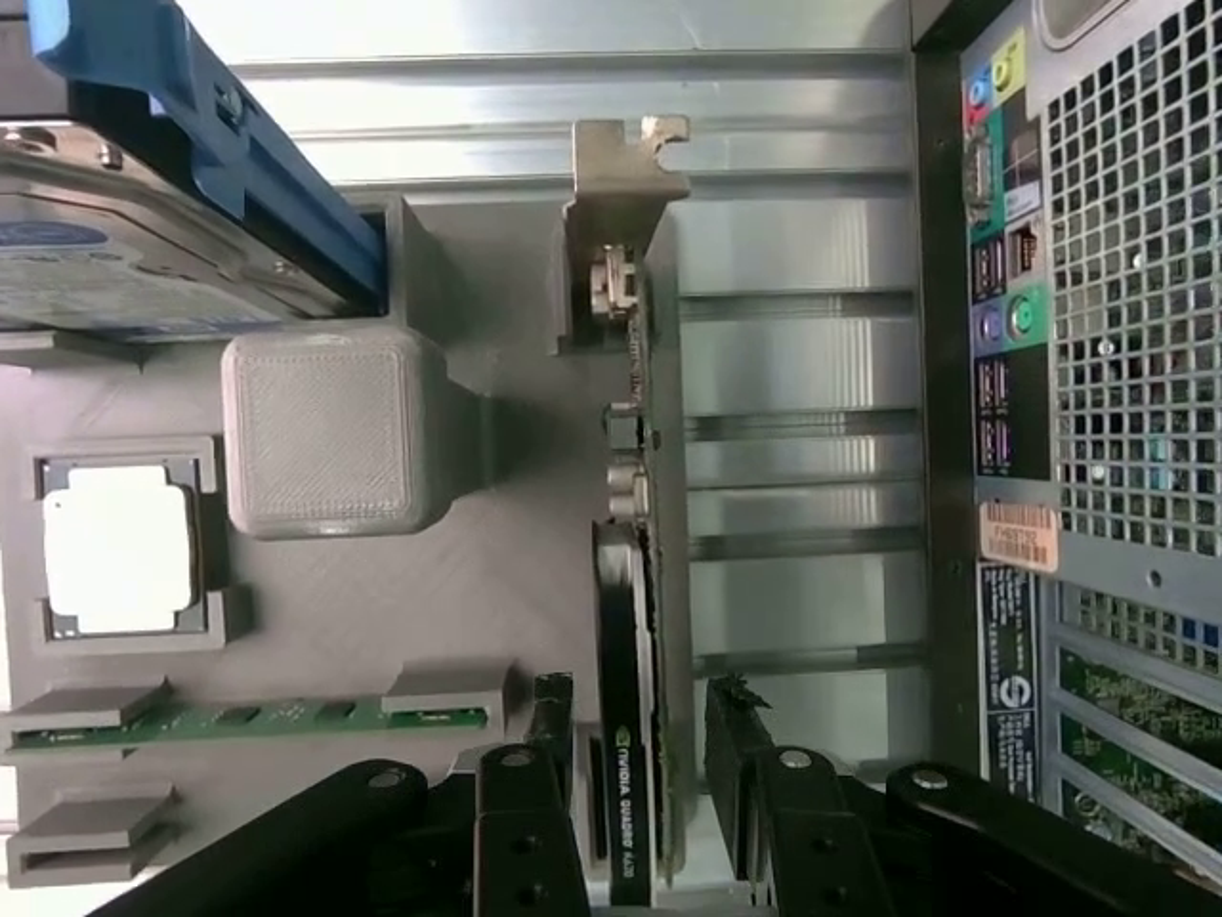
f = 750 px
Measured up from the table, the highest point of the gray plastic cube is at 0.144 m.
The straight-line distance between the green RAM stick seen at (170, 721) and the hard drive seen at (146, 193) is 0.174 m.
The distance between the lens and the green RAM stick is 0.222 m.
